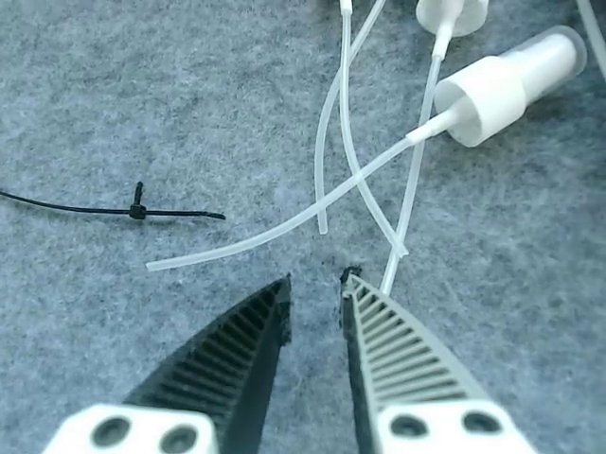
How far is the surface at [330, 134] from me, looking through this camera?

Depth: 15.4cm.

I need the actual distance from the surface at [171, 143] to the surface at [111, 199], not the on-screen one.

Estimated: 3.2cm.

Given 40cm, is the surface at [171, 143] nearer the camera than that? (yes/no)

Yes

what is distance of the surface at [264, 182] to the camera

It's about 15.5cm away.

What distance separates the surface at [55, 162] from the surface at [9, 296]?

Best guess: 5.6cm.

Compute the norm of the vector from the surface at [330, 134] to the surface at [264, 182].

It's about 2.9cm.

